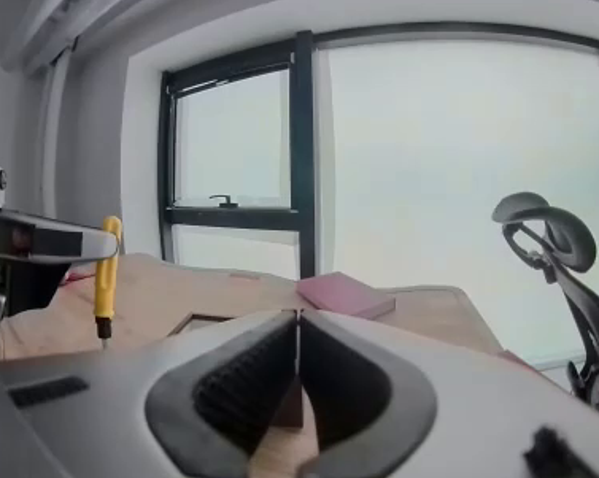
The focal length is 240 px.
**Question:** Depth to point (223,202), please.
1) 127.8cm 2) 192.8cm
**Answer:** 1

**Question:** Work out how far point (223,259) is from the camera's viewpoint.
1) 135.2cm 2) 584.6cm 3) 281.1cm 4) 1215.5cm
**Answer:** 1

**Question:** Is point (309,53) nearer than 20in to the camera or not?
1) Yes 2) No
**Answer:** 2

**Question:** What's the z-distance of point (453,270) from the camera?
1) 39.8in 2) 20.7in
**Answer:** 1

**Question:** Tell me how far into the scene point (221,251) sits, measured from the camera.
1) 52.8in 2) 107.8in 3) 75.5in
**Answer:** 1

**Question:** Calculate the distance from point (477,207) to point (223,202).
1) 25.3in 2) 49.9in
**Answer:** 2

